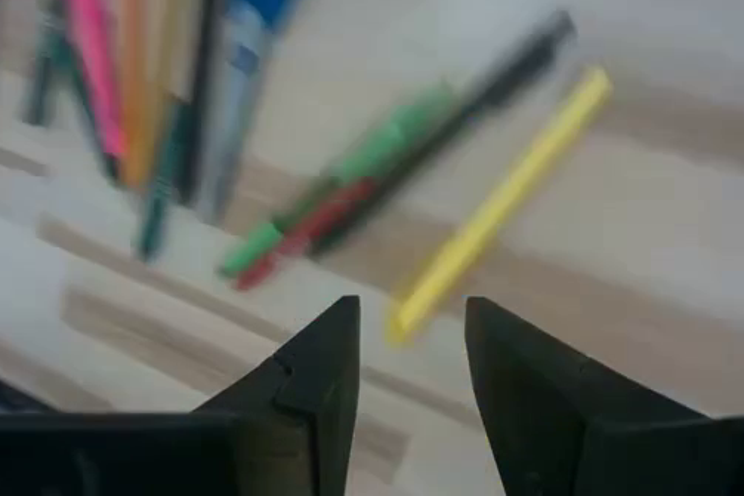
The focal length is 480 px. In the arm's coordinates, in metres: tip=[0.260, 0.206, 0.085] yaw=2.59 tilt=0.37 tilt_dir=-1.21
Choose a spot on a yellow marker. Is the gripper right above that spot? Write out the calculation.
Yellow marker: at (500, 208)
Where the gripper would land: (461, 246)
Error right in the picture ~ 0.016 m
Error up in the picture ~ 0.017 m
Picture right, in the arm's axes = (cos(yaw), sin(yaw)) = (cos(2.59), sin(2.59)) = (-0.852, 0.524)
Picture up, in the arm's axes = (-sin(yaw), cos(yaw)) = (-0.524, -0.852)
Move = error right * picture right + error up * picture up = 0.016 * (-0.852, 0.524) + 0.017 * (-0.524, -0.852) = (-0.023, -0.006) m
Goal = tip + move = (0.260, 0.206) + (-0.023, -0.006) = (0.237, 0.200) m
Length of the move = sqrt((-0.023)**2 + (-0.006)**2) = 0.024 m
Lined up (within 0.02 m)? 0.024 >= 0.02, so no
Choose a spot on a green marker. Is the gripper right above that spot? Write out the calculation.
Green marker: at (339, 185)
Where the gripper would land: (461, 246)
Error right in the picture ~ -0.056 m
Error up in the picture ~ 0.024 m
Picture right, in the arm's axes = (cos(yaw), sin(yaw)) = (cos(2.59), sin(2.59)) = (-0.852, 0.524)
Picture up, in the arm's axes = (-sin(yaw), cos(yaw)) = (-0.524, -0.852)
Move = error right * picture right + error up * picture up = -0.056 * (-0.852, 0.524) + 0.024 * (-0.524, -0.852) = (0.035, -0.050) m
Goal = tip + move = (0.260, 0.206) + (0.035, -0.050) = (0.295, 0.156) m
Length of the move = sqrt(0.035**2 + (-0.050)**2) = 0.061 m
Lined up (within 0.02 m)? 0.061 >= 0.02, so no
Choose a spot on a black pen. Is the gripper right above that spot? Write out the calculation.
Black pen: at (522, 67)
Where the gripper would land: (461, 246)
Error right in the picture ~ 0.022 m
Error up in the picture ~ 0.073 m
Picture right, in the arm's axes = (cos(yaw), sin(yaw)) = (cos(2.59), sin(2.59)) = (-0.852, 0.524)
Picture up, in the arm's axes = (-sin(yaw), cos(yaw)) = (-0.524, -0.852)
Move = error right * picture right + error up * picture up = 0.022 * (-0.852, 0.524) + 0.073 * (-0.524, -0.852) = (-0.057, -0.051) m
Goal = tip + move = (0.260, 0.206) + (-0.057, -0.051) = (0.203, 0.155) m
Length of the move = sqrt((-0.057)**2 + (-0.051)**2) = 0.076 m
Lined up (within 0.02 m)? 0.076 >= 0.02, so no
